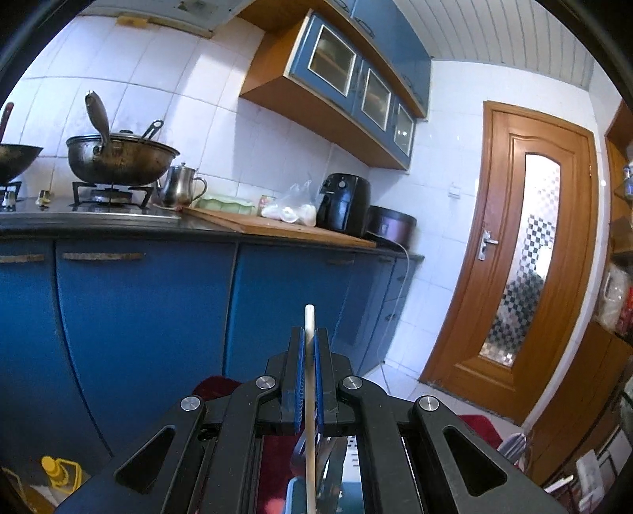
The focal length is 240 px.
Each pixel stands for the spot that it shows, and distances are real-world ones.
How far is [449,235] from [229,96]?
1.385 meters

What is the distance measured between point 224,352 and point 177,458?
577 millimetres

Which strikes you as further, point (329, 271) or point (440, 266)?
point (440, 266)

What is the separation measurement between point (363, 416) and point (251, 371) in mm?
658

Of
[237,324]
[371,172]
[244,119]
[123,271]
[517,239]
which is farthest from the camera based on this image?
[371,172]

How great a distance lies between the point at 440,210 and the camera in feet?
4.381

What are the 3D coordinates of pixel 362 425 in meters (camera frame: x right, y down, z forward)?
(0.015, 0.046, 0.061)

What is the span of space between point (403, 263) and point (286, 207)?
0.697m

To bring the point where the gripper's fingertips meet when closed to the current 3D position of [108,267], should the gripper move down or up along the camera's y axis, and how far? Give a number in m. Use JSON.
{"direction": "up", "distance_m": 0.041}

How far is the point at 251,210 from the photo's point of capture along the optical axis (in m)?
0.967

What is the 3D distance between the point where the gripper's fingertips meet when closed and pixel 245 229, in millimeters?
385

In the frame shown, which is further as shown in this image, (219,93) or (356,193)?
(356,193)

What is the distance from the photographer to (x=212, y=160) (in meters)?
0.852

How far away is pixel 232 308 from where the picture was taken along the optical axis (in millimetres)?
540

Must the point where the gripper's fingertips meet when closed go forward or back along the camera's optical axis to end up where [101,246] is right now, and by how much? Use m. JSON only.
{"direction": "forward", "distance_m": 0.159}

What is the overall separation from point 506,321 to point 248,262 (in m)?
1.429

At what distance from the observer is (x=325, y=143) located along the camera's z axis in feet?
4.130

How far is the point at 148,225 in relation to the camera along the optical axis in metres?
0.336

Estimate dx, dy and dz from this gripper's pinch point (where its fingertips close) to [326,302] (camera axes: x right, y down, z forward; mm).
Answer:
(52, 71, 679)

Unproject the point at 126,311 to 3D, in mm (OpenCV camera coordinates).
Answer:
(-339, 76, 350)

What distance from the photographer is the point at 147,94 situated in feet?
1.801

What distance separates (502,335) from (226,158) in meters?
1.724

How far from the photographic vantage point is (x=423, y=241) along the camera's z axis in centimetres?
141.6

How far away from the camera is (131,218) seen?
33.1cm

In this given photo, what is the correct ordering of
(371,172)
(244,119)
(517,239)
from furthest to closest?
(371,172)
(517,239)
(244,119)

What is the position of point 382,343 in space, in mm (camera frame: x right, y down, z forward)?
(436, 449, 1408)

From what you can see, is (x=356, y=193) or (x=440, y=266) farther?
(x=440, y=266)
